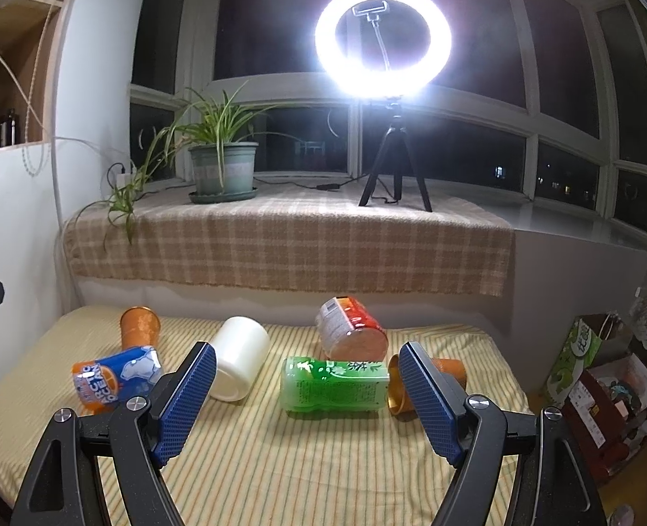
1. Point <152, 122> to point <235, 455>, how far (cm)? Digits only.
109.2
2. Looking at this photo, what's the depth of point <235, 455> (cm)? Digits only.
23.4
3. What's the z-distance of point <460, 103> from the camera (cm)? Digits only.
97.7
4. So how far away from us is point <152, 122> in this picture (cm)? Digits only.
83.0
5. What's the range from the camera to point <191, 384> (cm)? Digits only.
8.6
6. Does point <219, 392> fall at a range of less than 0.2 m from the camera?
no
